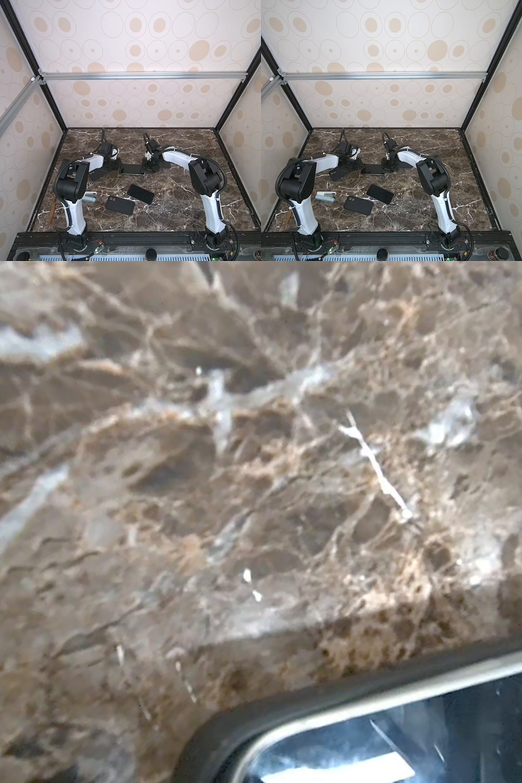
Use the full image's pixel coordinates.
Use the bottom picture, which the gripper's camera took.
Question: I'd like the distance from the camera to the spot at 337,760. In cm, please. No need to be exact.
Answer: 10 cm

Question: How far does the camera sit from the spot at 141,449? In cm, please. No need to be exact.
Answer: 9 cm

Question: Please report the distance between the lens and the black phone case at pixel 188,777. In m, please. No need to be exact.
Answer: 0.09 m

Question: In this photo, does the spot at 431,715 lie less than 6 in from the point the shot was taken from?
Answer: Yes

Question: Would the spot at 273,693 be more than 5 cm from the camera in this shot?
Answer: Yes

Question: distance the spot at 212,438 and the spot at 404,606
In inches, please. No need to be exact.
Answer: 2 in

